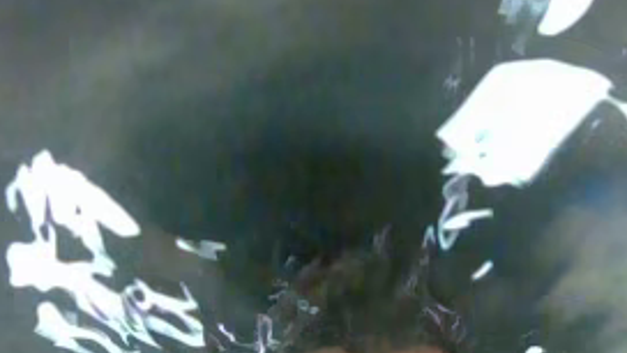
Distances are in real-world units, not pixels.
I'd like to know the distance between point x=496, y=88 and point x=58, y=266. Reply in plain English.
The segment joining point x=496, y=88 and point x=58, y=266 has a length of 5.4 cm.
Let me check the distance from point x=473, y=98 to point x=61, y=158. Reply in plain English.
The distance from point x=473, y=98 to point x=61, y=158 is 4.6 cm.
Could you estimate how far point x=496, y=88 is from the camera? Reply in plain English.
The depth of point x=496, y=88 is 8.0 cm.
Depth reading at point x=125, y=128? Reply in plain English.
The camera is separated from point x=125, y=128 by 8.4 cm.
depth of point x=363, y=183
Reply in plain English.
Point x=363, y=183 appears at a camera distance of 8.5 cm.
